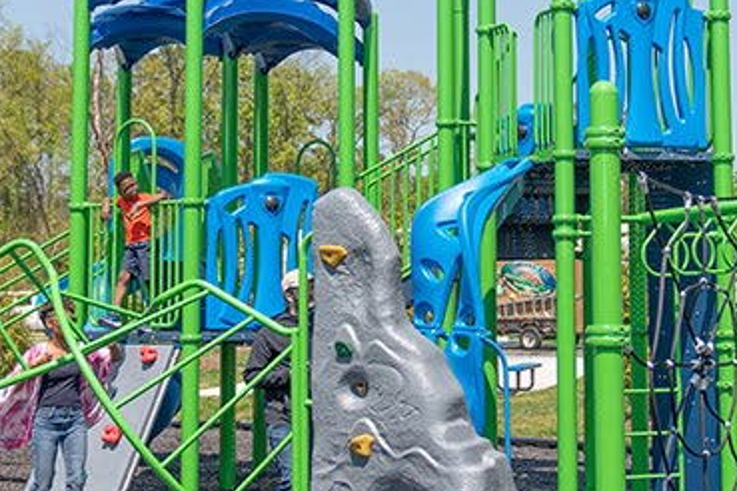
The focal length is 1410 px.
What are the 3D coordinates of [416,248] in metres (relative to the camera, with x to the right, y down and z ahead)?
(0.32, 0.02, 9.31)

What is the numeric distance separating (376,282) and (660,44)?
343 cm

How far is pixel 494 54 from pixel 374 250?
428 centimetres

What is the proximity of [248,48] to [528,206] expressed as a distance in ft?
14.5

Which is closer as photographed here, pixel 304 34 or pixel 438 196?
pixel 438 196

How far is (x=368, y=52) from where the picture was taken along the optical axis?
1223cm

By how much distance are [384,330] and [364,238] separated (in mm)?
439

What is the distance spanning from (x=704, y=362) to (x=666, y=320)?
1358 mm

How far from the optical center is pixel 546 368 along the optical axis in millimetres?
28182

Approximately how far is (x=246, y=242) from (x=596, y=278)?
5.26m

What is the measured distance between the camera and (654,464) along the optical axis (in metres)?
10.6

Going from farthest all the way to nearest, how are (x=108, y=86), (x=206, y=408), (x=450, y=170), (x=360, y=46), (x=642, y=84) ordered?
(x=108, y=86)
(x=206, y=408)
(x=360, y=46)
(x=450, y=170)
(x=642, y=84)

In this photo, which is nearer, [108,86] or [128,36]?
[128,36]

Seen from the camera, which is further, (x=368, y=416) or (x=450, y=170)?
(x=450, y=170)

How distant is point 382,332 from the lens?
6617 millimetres

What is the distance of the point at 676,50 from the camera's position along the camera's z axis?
9.19 metres

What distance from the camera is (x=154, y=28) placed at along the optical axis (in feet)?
45.7

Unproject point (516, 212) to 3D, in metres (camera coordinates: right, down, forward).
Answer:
(1.07, -0.24, 10.19)

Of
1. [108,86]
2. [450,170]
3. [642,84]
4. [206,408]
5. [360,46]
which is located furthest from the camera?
[108,86]

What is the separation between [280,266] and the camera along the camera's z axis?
1089 cm

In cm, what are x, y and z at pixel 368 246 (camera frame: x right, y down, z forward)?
(0, 0, 665)

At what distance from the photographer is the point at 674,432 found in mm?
8487

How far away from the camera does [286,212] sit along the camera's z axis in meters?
10.9
